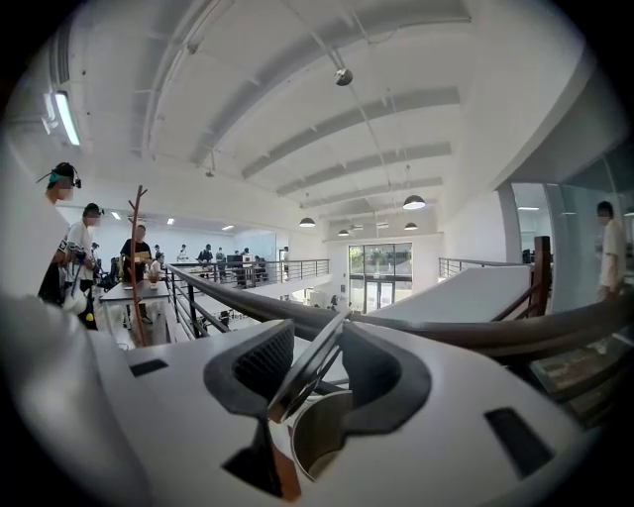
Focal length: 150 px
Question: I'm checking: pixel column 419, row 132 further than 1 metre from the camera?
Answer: Yes

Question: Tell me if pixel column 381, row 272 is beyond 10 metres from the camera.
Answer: No

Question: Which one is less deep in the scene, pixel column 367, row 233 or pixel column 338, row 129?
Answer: I'd say pixel column 338, row 129.

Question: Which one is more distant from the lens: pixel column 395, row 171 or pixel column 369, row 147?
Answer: Probably pixel column 395, row 171.

